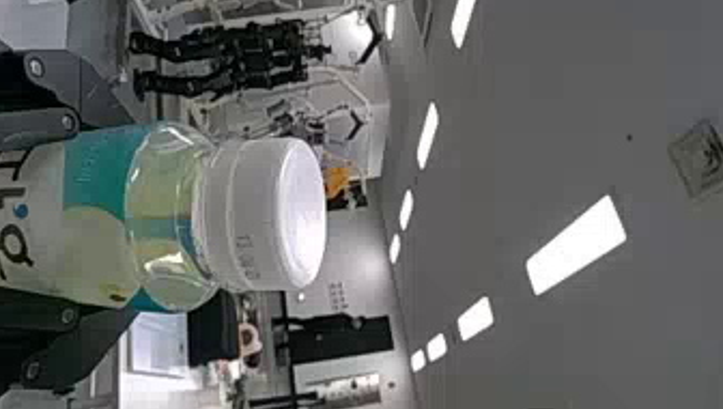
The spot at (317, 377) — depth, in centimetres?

Depth: 792.4 cm.

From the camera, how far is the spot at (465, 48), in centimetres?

Estimated at 440.6 cm.

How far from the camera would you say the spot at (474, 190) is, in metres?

Estimated at 4.563 m.

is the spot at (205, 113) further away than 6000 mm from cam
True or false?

false

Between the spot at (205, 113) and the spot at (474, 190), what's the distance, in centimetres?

Looks like 269.9 cm.

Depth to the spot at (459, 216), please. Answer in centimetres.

Estimated at 504.2 cm.

